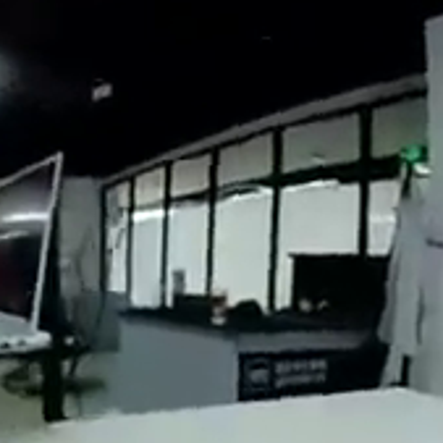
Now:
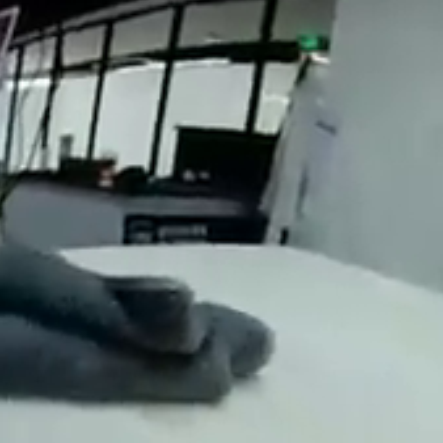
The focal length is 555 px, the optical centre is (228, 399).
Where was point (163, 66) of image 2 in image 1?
[271, 192]
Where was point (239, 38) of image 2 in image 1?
[341, 157]
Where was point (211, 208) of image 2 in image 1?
[327, 341]
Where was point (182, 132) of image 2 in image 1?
[296, 259]
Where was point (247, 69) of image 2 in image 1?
[353, 189]
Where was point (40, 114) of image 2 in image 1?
[157, 246]
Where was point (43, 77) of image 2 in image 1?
[156, 208]
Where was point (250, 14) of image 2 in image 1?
[347, 131]
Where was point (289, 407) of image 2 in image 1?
out of view
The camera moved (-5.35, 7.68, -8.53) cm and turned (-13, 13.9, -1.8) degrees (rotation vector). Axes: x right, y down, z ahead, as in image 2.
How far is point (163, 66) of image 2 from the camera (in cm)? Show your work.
In image 1: (271, 192)
Lens distortion: too large to triangulate
Estimated depth ~ 421.3 cm
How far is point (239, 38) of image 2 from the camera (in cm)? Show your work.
In image 1: (341, 157)
Lens distortion: too large to triangulate
Estimated depth ~ 367.6 cm
